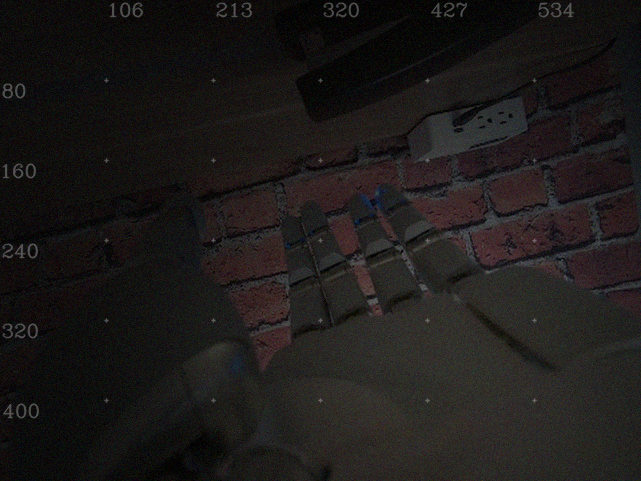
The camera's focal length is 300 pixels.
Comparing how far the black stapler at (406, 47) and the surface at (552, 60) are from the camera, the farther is the surface at (552, 60).
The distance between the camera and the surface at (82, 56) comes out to 172 millimetres.
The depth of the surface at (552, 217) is 518 millimetres.
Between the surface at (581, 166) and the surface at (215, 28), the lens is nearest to the surface at (215, 28).
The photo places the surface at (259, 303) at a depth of 468 millimetres.
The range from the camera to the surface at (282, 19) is 182 millimetres.
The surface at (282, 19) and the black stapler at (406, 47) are 76 millimetres apart.
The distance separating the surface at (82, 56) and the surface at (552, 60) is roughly 454 millimetres.
